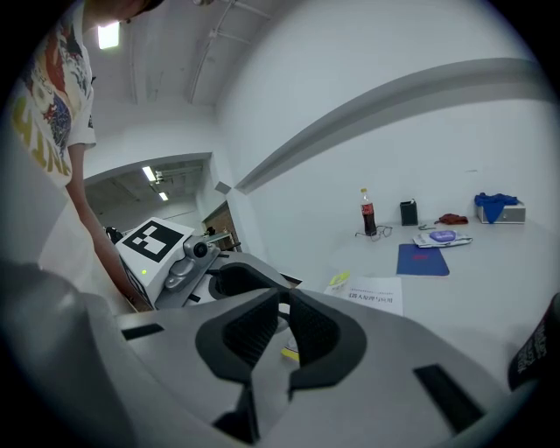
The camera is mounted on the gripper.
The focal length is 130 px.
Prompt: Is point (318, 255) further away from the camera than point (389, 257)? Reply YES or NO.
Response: YES.

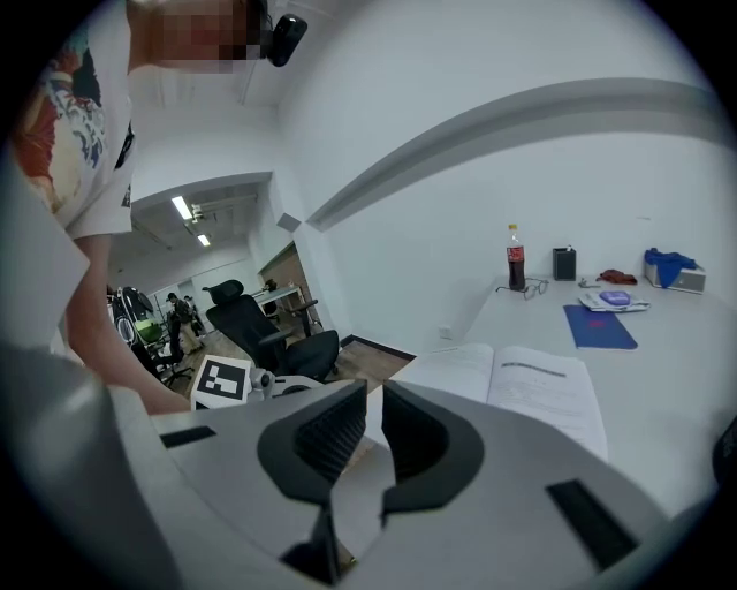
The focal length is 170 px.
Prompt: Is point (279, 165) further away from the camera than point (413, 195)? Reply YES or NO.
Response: YES.

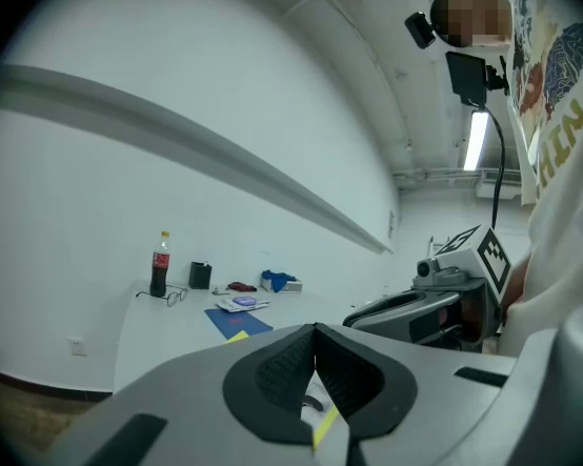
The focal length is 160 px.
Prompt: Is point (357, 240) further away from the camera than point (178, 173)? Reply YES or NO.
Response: YES.

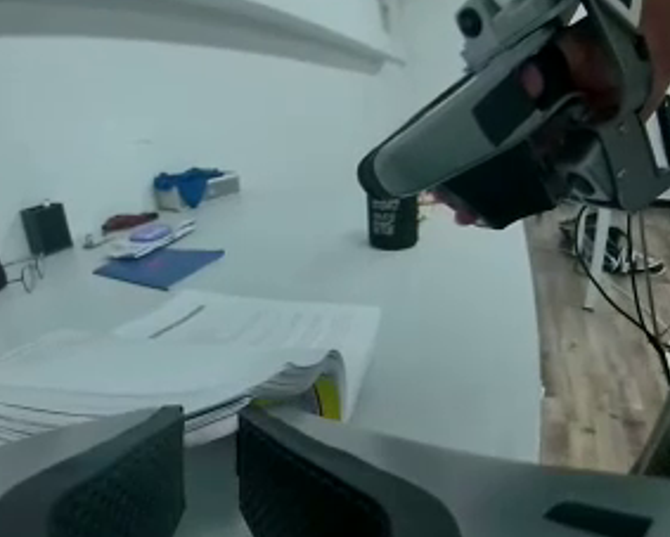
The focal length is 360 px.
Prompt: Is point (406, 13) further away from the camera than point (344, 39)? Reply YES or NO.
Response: YES.

